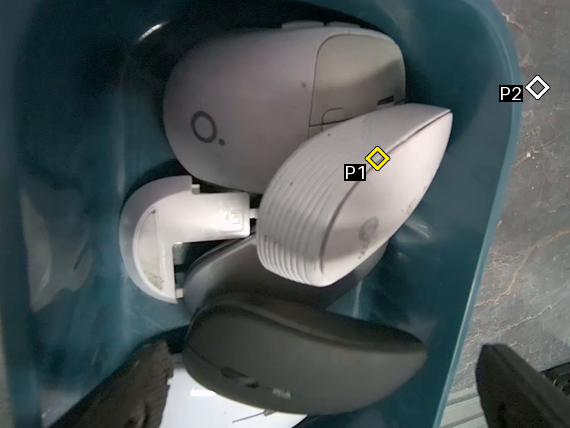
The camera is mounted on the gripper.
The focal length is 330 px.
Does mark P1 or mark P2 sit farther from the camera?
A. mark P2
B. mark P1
A.
